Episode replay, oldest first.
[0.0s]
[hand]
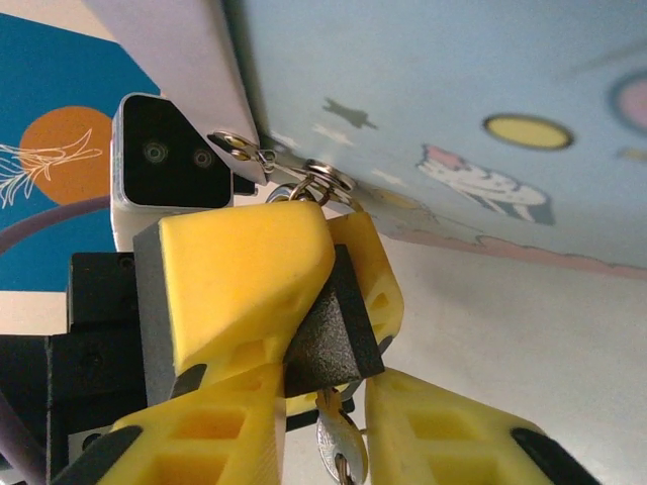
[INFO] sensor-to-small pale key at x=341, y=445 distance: 99 millimeters
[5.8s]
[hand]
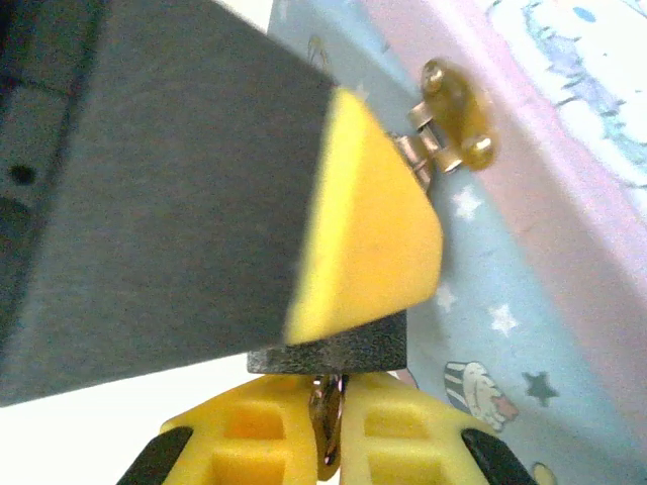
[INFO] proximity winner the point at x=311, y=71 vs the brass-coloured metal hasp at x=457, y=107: the point at x=311, y=71
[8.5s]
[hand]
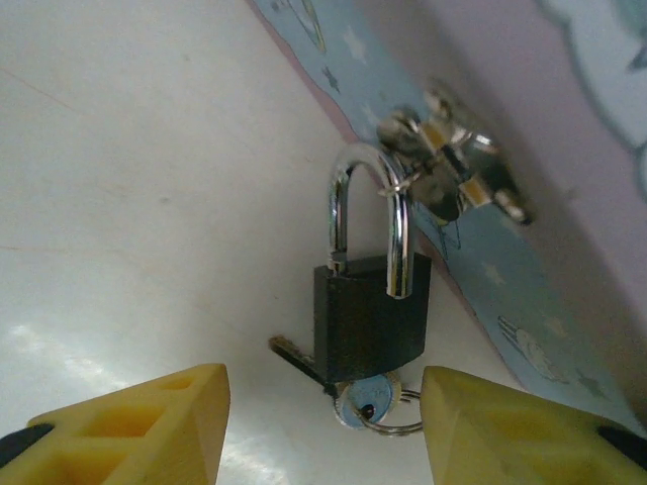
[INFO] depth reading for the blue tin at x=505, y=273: 74 millimeters
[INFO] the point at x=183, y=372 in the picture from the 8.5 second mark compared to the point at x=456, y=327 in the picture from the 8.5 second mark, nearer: the point at x=183, y=372 in the picture from the 8.5 second mark
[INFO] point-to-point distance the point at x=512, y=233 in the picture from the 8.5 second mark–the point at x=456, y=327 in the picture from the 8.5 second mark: 66 millimeters
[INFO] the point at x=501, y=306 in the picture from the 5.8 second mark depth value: 84 millimeters
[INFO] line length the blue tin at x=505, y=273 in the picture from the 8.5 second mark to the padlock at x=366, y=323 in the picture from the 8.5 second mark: 37 millimeters
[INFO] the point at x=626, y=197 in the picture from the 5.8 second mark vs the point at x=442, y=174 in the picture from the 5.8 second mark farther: the point at x=442, y=174 in the picture from the 5.8 second mark
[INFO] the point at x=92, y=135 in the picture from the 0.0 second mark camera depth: 620 millimeters
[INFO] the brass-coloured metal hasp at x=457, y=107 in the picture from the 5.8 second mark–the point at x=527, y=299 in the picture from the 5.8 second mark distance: 40 millimeters
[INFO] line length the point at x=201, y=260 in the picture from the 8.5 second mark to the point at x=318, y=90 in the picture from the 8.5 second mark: 58 millimeters
